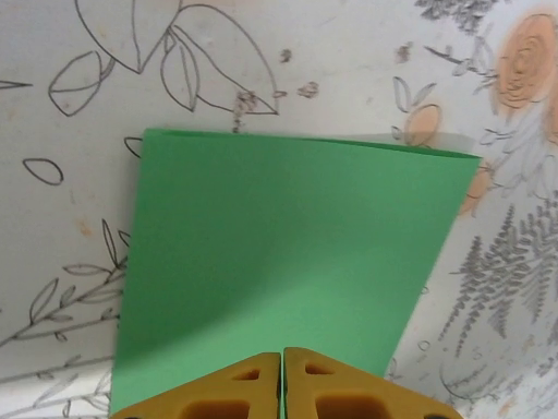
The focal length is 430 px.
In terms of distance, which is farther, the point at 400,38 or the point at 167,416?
the point at 400,38

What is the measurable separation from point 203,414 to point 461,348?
0.515 ft

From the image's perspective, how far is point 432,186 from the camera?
12.0 centimetres

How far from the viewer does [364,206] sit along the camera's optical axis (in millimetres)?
109

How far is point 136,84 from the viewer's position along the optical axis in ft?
0.222

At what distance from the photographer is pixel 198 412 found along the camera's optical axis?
7.1cm

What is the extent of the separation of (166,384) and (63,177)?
0.186ft

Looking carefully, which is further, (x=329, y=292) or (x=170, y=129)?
(x=329, y=292)

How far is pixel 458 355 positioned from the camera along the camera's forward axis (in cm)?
19.5

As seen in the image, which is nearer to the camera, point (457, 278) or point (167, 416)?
point (167, 416)

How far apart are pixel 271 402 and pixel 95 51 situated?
6.0cm

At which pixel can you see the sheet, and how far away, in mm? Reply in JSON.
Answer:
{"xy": [290, 244], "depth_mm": 100}

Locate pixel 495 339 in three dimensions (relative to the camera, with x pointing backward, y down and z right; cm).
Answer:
(-21.4, 6.5, 10.8)

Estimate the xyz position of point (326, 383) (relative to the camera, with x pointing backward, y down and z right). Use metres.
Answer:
(-0.074, 0.030, 0.008)

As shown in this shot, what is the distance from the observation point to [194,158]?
0.256ft

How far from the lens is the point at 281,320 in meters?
0.111

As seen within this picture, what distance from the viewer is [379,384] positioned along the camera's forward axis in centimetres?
7.3

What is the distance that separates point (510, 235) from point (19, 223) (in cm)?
16.8
